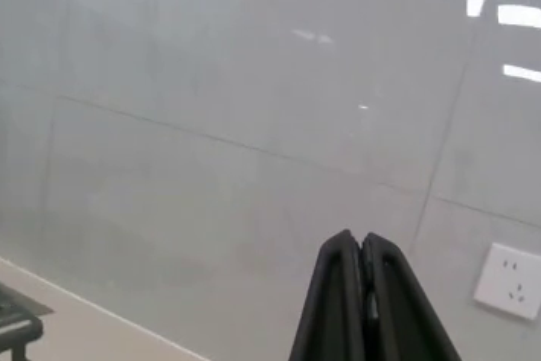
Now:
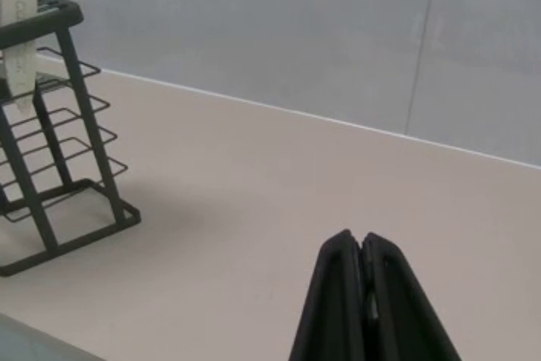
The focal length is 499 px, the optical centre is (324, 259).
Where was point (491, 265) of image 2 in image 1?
out of view
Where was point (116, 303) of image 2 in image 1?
out of view
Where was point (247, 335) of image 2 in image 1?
out of view
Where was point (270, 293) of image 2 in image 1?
out of view
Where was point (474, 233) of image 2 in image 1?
out of view
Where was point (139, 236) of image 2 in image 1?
out of view
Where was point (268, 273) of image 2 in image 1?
out of view
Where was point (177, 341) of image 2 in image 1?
out of view
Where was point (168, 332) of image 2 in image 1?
out of view
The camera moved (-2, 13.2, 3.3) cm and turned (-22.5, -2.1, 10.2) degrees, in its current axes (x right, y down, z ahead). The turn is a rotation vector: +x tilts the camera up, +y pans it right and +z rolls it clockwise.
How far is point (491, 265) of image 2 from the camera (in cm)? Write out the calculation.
Same point in image 1: out of view, so can't triangulate
Estimated depth: about 47.1 cm
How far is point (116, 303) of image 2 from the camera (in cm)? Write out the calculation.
Same point in image 1: out of view, so can't triangulate
Estimated depth: about 41.1 cm
